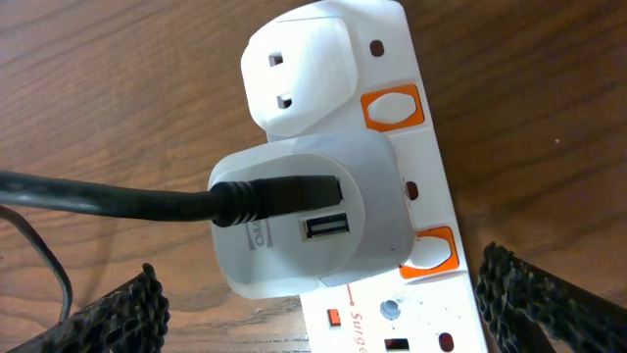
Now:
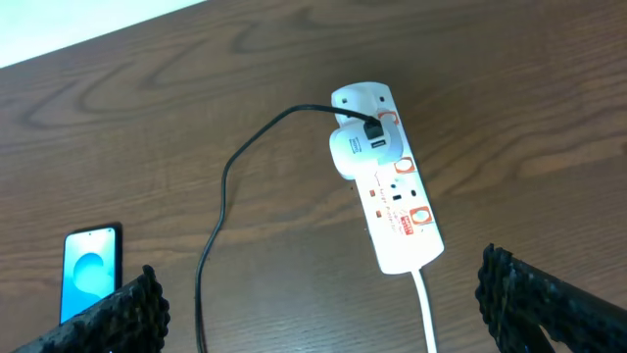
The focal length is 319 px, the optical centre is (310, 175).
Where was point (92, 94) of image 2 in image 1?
out of view
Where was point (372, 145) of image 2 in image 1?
[309, 228]
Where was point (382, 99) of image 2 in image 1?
[378, 50]
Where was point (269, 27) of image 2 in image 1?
out of view
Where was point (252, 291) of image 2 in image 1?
out of view
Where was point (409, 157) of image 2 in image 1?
[447, 226]
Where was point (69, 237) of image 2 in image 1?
out of view
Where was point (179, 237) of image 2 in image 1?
[45, 303]
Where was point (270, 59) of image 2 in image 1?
out of view
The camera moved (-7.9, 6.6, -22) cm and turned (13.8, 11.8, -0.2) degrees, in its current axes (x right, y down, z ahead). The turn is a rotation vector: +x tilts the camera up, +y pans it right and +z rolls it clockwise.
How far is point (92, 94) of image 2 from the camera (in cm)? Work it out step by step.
Match in image 1: out of view, so can't triangulate
Estimated depth ≈ 44.7 cm
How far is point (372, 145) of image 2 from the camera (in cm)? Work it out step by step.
Match in image 1: (309, 228)
Lens distortion: small
With the camera's turn undone = (309, 228) rotated by (-13.8, -11.8, 0.2) degrees = (239, 314)
Shift in y = 314 − 145 = 169 px
Pixels from centre = 314 − 175 = 139 px
Depth = (focal length × move down − pixels from centre × move ahead) ÷ shift = (319 × 6.6 − 139 × (-22)) ÷ 169 = (2105.4 − (-3058)) ÷ 169 = 5163.4 ÷ 169 = 30.6 cm
